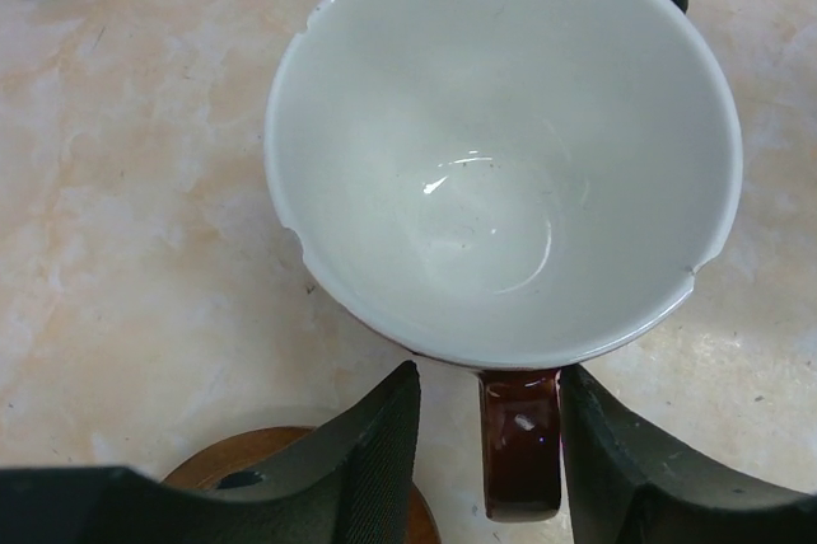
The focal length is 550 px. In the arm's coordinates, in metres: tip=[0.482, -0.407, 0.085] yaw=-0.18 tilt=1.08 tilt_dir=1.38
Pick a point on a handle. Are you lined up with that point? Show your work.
Handle: at (518, 445)
Where the gripper would land, going straight down: (489, 376)
Error right in the image ≈ 0.005 m
Error up in the image ≈ -0.017 m
Image right, in the arm's axes = (cos(yaw), sin(yaw)) = (cos(-0.18), sin(-0.18)) = (0.984, -0.179)
Image up, in the arm's axes = (-sin(yaw), cos(yaw)) = (0.179, 0.984)
Move = error right × image right + error up × image up = 0.005 × (0.984, -0.179) + (-0.017) × (0.179, 0.984) = (0.002, -0.018) m
Goal = tip + move = (0.482, -0.407) + (0.002, -0.018) = (0.484, -0.425) m
Distance to move = √(0.002² + (-0.018)²) = 0.018 m
Lined up (within 0.02 m)? 0.018 < 0.02, so yes
